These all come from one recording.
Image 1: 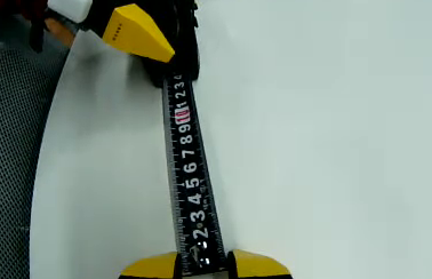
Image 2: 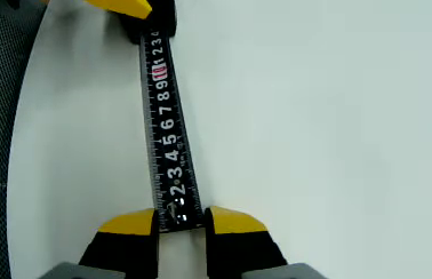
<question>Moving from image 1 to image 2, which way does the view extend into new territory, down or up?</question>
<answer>down</answer>
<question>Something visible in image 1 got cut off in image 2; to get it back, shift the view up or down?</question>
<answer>up</answer>
